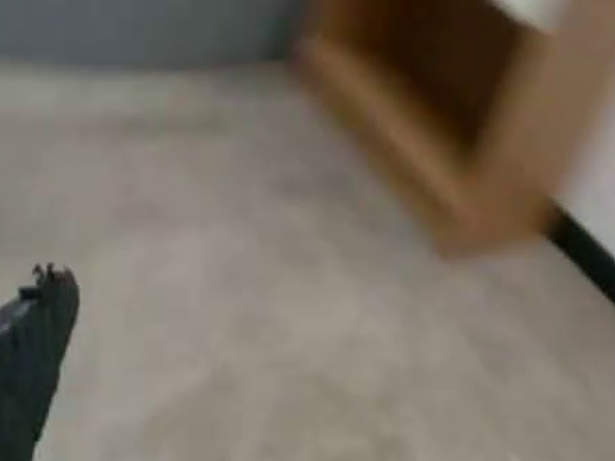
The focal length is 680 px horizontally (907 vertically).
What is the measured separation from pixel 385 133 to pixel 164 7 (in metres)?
0.358

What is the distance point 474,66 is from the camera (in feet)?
3.978

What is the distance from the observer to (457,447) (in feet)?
2.468

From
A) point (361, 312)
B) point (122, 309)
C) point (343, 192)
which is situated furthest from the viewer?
point (343, 192)

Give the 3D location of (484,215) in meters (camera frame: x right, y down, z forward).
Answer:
(0.269, -0.016, 1.041)

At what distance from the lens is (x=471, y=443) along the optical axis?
76.6cm

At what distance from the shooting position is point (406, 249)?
996mm

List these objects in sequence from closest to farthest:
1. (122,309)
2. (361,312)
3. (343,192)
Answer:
(122,309) → (361,312) → (343,192)

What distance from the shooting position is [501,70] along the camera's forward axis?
1182mm

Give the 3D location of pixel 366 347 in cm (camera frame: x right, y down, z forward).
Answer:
(7.1, 10.5, 80.7)

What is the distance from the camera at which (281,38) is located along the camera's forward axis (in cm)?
118.4

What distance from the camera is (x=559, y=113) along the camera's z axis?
3.422 feet

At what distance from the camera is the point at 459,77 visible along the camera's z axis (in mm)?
1235

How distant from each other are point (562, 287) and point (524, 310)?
13.8 cm

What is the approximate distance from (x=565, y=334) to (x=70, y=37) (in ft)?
2.519

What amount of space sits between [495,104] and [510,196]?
0.582 ft

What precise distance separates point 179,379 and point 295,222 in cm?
31.0

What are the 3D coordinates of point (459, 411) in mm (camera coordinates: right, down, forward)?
(179, 161, 794)

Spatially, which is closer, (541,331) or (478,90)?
(541,331)

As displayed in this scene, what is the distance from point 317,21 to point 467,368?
0.531 meters

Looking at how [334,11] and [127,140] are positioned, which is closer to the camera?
[127,140]

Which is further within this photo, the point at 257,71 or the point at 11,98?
the point at 257,71

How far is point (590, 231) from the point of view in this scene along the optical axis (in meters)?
1.161
